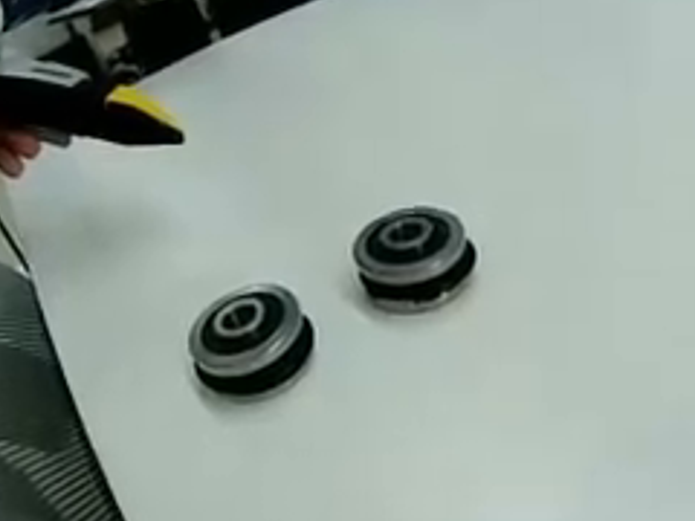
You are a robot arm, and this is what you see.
the depth at the small metal wheel at column 250, row 340?

0.207 meters.

Measured side to side, is the small metal wheel at column 250, row 340 larger than 0.056 meters?

Nope.

